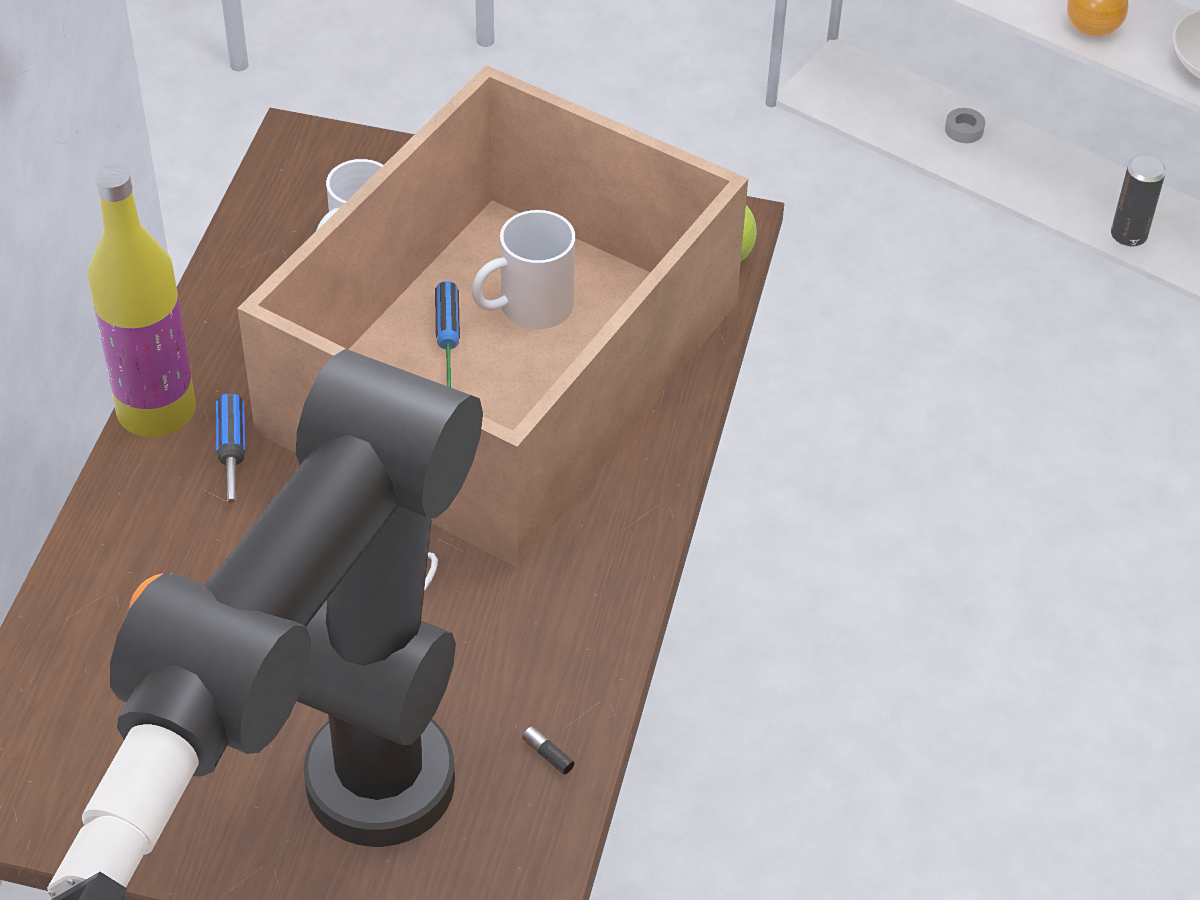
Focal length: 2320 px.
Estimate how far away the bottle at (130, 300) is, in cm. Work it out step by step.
Real size: about 7.5 cm
Edge pixels: (94, 307), (177, 292)
Size in the image = sqrt((177 - 94)^2 + (307 - 292)^2) = 84 px
Depth = focal length * real size / size in the image = 2320 * 7.5 / 84 = 207.1 cm
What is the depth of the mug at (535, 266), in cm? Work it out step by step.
Real size: about 11.5 cm
Edge pixels: (511, 320), (559, 215)
Size in the image = sqrt((559 - 511)^2 + (320 - 215)^2) = 115 px
Depth = focal length * real size / size in the image = 2320 * 11.5 / 115 = 232.0 cm
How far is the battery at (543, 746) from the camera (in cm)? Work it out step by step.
Real size: about 5.2 cm
Edge pixels: (525, 731), (570, 769)
Size in the image = sqrt((570 - 525)^2 + (769 - 731)^2) = 59 px
Depth = focal length * real size / size in the image = 2320 * 5.2 / 59 = 204.5 cm
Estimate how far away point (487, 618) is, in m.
2.071
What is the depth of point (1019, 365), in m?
3.172
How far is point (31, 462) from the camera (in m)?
2.460
